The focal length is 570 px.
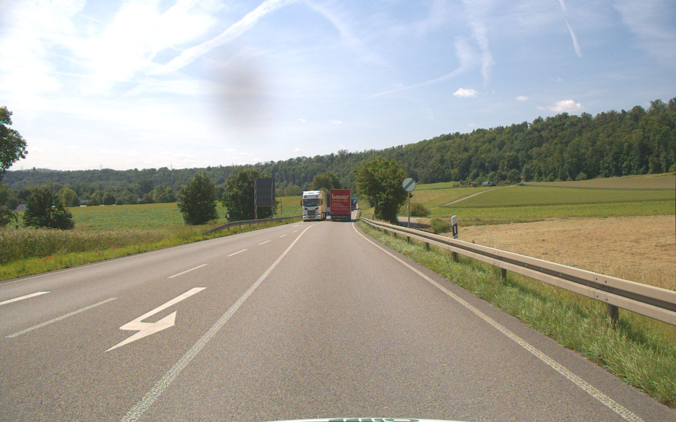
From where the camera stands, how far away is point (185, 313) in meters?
8.19

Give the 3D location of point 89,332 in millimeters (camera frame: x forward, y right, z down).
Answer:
(7074, -3155, 1483)

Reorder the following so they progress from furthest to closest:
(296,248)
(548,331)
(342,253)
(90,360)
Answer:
(296,248) → (342,253) → (548,331) → (90,360)

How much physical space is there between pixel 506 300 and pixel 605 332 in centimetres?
251

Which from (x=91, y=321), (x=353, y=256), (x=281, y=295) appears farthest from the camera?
(x=353, y=256)

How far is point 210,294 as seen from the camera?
10.2 metres

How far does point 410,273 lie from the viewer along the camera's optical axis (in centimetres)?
1338

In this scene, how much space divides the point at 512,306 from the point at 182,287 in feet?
20.6

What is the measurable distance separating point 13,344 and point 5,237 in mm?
13068

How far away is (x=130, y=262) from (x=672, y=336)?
15.1m

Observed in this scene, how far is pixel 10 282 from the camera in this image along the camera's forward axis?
12.9 metres

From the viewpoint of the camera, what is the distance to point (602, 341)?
19.6 ft

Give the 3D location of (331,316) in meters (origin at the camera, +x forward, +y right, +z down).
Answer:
(8.03, -0.18, 1.47)

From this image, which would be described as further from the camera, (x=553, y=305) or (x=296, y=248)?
(x=296, y=248)

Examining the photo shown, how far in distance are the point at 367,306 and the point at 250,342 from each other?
2.77 meters

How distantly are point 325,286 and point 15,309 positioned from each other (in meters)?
5.24

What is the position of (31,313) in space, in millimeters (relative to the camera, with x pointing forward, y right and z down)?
(8620, -4724, 1540)

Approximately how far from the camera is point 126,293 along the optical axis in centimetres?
1046

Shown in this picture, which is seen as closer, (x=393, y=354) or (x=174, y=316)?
(x=393, y=354)

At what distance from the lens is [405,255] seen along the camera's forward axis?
18447mm

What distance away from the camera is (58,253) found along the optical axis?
1979 cm

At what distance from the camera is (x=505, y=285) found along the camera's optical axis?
9.95m

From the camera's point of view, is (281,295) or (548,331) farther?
(281,295)
